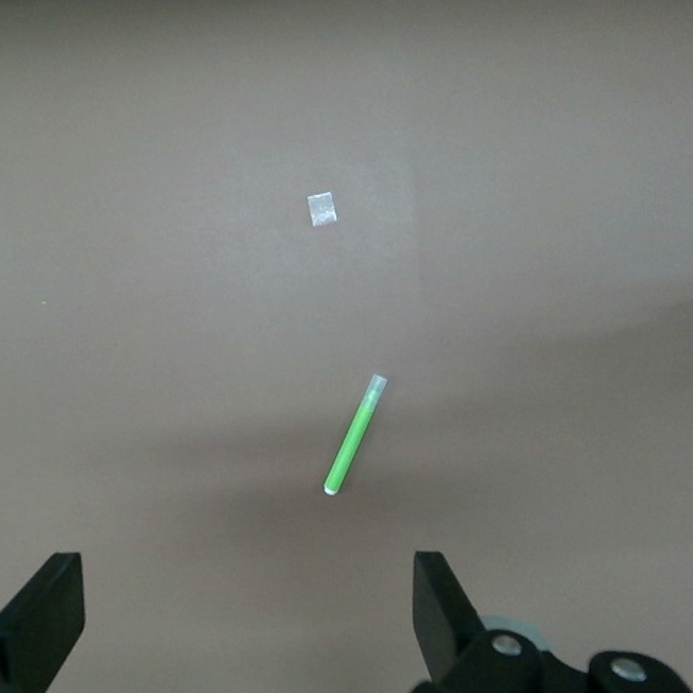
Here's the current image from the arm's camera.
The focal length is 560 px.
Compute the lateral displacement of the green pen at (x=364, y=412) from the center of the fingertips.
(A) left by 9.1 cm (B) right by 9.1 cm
B

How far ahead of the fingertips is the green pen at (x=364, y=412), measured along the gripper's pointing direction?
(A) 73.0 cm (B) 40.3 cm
B

